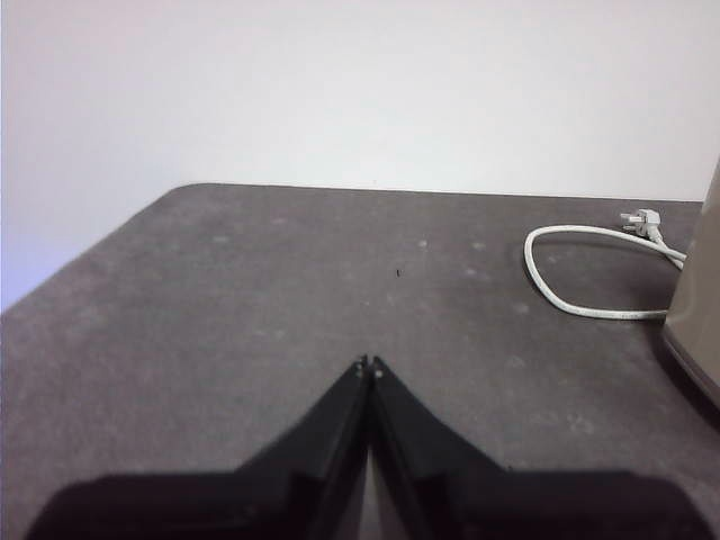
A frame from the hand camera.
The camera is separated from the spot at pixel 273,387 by 373 mm.
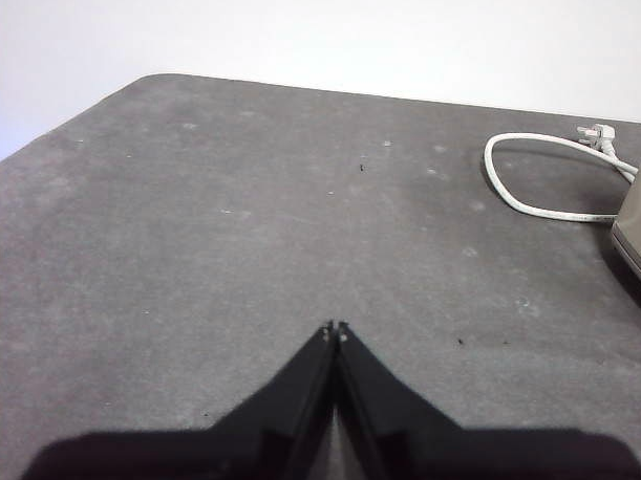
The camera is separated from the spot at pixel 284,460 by 68 mm.
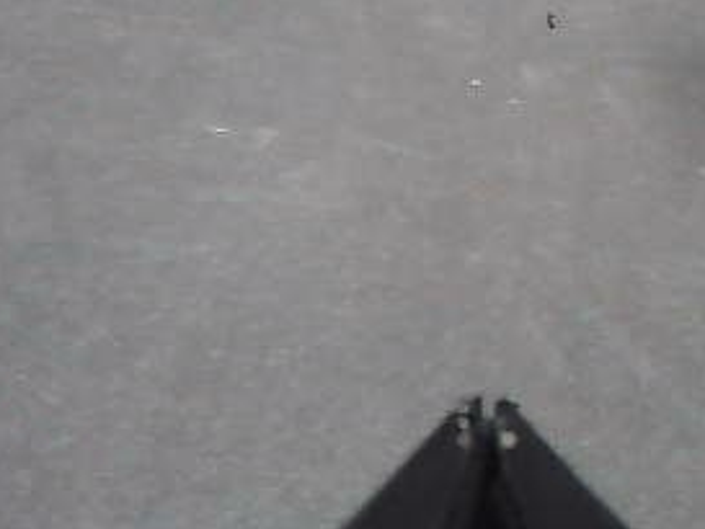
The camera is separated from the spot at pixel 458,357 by 328 mm.
